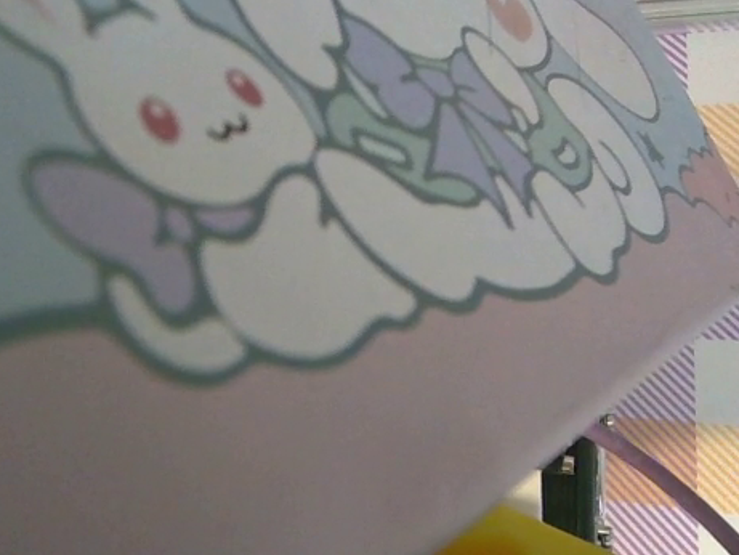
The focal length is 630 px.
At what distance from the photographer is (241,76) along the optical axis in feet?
0.197

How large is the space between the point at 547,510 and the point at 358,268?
0.503m

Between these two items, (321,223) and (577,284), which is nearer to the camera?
(321,223)

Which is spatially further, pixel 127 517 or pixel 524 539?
pixel 524 539

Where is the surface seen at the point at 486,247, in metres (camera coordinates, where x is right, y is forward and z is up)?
(0.013, 0.074, 0.003)

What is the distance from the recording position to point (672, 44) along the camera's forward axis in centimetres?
75.8

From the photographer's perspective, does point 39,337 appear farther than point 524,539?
No

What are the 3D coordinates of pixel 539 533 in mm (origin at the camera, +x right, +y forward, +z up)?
(19, 72, -29)

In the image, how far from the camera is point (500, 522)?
0.237ft

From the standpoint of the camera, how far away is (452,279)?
2.71 inches

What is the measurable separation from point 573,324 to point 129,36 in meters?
0.060

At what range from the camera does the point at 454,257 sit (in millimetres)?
70

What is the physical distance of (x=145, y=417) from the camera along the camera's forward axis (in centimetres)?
4.5

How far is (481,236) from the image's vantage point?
0.075 meters

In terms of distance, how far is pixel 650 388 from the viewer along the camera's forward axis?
0.703 meters

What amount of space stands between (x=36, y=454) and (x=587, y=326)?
6.5 cm

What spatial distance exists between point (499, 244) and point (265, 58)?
34mm

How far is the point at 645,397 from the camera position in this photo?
70.2cm

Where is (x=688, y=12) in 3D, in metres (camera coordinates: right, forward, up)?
(0.362, 0.734, 0.302)

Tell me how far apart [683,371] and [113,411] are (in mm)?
750
